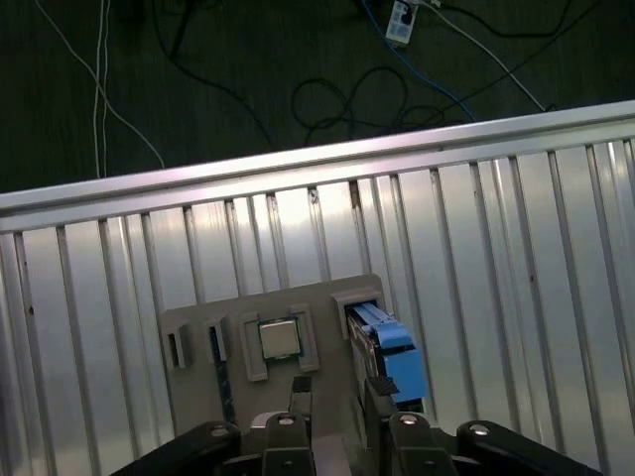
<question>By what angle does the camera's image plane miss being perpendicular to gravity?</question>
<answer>3 degrees</answer>
